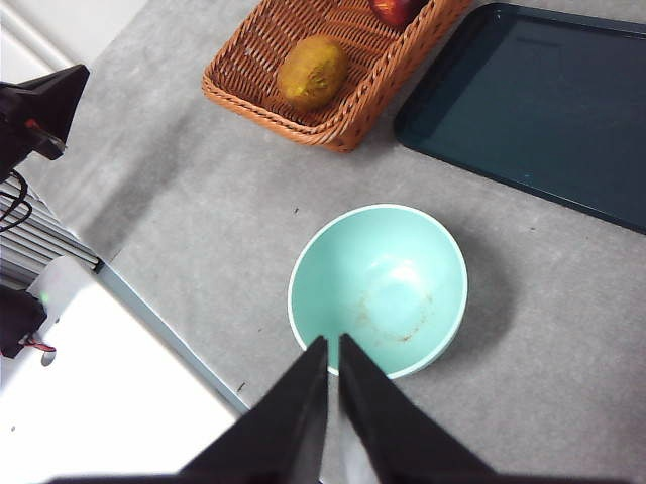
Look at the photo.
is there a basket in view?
yes, a woven one

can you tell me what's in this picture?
a gripper is over a grey surface with a mint-coloured bowl, a dark rectangular tray and a woven basket holding a yellowish-brown oval item and a red one.

Say the depth of the golden oval fruit at (x=312, y=72).
16 inches

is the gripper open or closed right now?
it looks closed or very nearly closed, with just a thin gap between the fingertips.

how wide would u say the golden oval fruit at (x=312, y=72) is
2 inches

